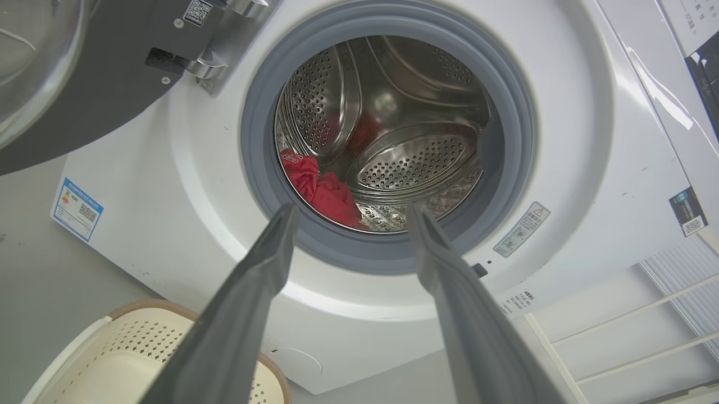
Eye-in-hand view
Operator: What's the distance to the spot at pixel (506, 194) from the camera position, in inches?
Robot: 12.7 inches
Operator: What is the distance between the camera and the spot at pixel (352, 344), in inches?
Robot: 18.5 inches
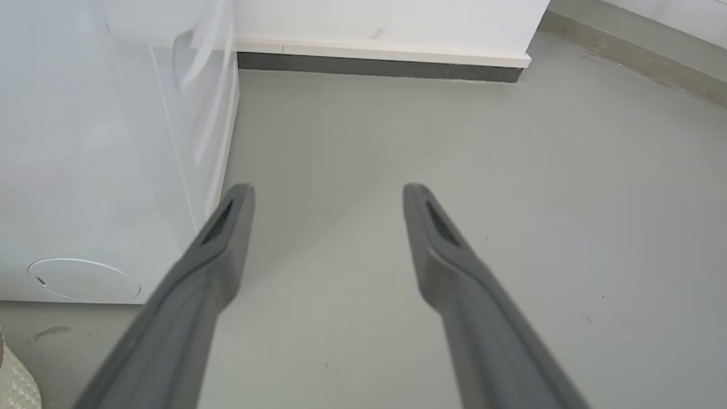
Operator: What's the distance to the spot at pixel (483, 397) from the camera position, in inches?
Robot: 2.7 inches
Operator: What is the distance between the camera and the spot at pixel (74, 234), in inches?
Robot: 12.7 inches
